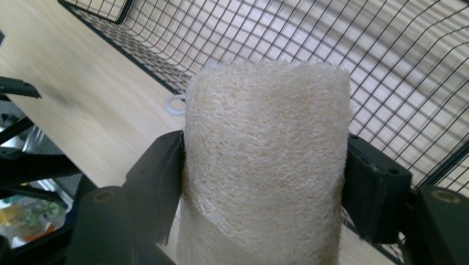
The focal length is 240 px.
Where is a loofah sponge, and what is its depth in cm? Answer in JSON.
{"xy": [266, 166], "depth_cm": 7.1}
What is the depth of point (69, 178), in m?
1.22
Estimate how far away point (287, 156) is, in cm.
7.1
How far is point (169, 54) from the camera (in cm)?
27.7
